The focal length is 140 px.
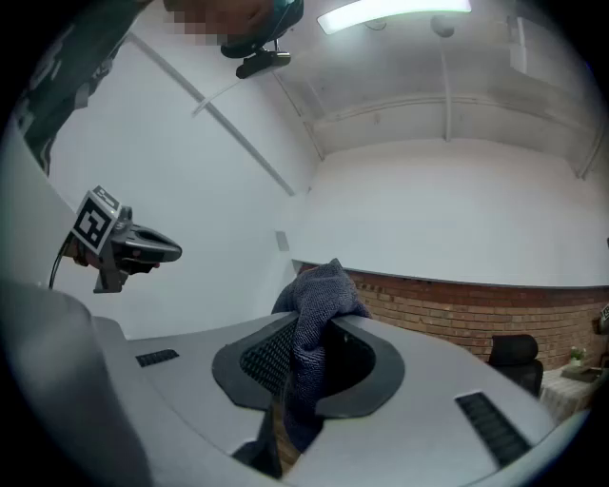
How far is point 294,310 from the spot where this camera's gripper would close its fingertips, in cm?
0.8

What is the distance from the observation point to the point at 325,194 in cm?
168.0

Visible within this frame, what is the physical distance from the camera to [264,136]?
1.242m

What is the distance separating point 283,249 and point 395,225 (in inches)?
43.84

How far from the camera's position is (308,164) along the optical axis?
1.836 m

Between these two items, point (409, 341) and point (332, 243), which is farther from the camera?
point (332, 243)

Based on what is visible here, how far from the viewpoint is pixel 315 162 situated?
1.943 m

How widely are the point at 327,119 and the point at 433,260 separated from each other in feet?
6.852

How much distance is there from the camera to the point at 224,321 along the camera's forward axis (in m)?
1.033

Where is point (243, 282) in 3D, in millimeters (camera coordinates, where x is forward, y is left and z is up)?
(1202, 595, -366)

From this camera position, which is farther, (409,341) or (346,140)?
(346,140)

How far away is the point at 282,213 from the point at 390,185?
1.184m

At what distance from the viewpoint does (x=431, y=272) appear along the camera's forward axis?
811 mm

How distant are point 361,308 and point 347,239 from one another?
1.223 meters

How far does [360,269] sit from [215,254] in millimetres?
1158

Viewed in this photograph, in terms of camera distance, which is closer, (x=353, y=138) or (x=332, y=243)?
(x=332, y=243)

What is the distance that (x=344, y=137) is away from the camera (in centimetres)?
172.5

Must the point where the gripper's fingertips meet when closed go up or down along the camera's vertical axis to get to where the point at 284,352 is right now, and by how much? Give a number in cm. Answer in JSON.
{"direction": "down", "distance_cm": 1.9}

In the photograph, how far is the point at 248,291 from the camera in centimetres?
124.2

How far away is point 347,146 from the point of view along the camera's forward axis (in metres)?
1.827

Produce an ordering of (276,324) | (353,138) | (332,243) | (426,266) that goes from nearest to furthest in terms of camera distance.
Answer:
(276,324)
(426,266)
(332,243)
(353,138)

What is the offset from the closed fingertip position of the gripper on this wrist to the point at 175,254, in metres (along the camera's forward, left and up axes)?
(0.113, 0.252, 0.030)

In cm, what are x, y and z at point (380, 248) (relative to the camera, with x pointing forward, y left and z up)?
(108.6, -56.8, -5.1)

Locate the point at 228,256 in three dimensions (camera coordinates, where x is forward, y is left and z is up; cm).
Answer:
(110.8, 67.2, -11.7)

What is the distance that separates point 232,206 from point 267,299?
37.54 inches

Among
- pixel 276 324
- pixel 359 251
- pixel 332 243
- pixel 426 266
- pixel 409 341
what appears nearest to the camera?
pixel 409 341

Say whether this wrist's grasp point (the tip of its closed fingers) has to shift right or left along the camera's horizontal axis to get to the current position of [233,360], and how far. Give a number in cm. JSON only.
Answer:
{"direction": "left", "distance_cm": 2.5}
